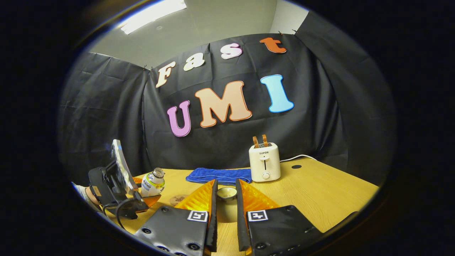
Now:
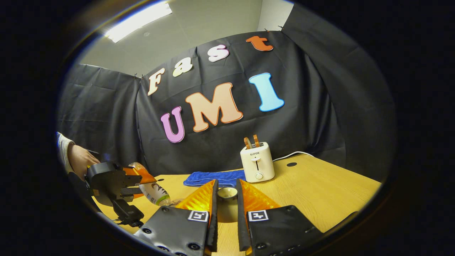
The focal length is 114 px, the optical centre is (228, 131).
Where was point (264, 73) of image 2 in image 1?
[276, 74]
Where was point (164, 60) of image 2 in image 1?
[175, 54]
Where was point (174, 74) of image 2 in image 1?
[185, 68]
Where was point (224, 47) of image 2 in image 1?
[237, 45]
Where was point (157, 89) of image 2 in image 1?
[166, 81]
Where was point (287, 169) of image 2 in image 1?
[292, 171]
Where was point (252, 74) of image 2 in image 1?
[264, 74]
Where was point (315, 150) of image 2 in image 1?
[319, 155]
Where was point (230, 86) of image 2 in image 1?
[242, 85]
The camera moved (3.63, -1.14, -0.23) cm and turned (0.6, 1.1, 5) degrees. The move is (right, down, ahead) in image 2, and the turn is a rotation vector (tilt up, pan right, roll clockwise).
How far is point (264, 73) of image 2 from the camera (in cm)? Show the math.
In image 1: (276, 74)
Lens distortion: too large to triangulate
Estimated depth ~ 72.3 cm
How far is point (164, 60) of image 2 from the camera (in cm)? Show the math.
In image 1: (175, 54)
Lens distortion: too large to triangulate
Estimated depth ~ 113.2 cm
